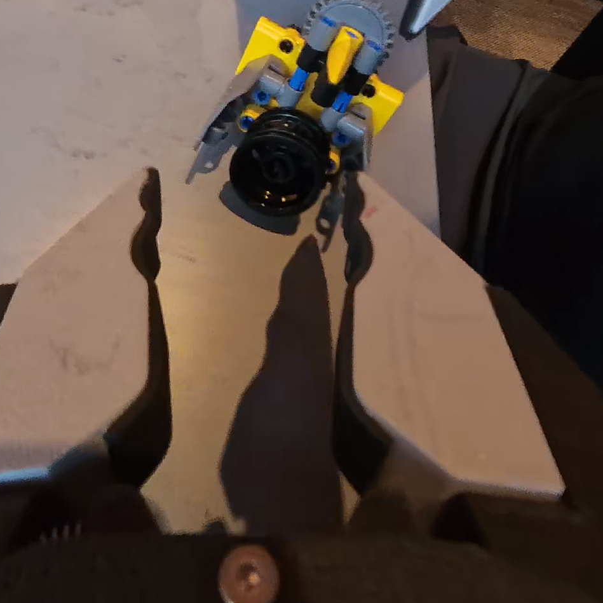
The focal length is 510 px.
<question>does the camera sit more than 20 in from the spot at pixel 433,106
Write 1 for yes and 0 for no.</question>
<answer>0</answer>
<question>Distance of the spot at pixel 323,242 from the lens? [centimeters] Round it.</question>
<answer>Approx. 19 cm</answer>
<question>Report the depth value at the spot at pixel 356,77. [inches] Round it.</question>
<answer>Approx. 6 in</answer>
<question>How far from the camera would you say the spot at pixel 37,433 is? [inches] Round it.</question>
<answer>Approx. 3 in</answer>
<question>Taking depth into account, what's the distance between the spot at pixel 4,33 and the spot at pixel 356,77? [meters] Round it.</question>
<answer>Approx. 0.12 m</answer>
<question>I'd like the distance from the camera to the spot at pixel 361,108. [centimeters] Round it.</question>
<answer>Approx. 17 cm</answer>
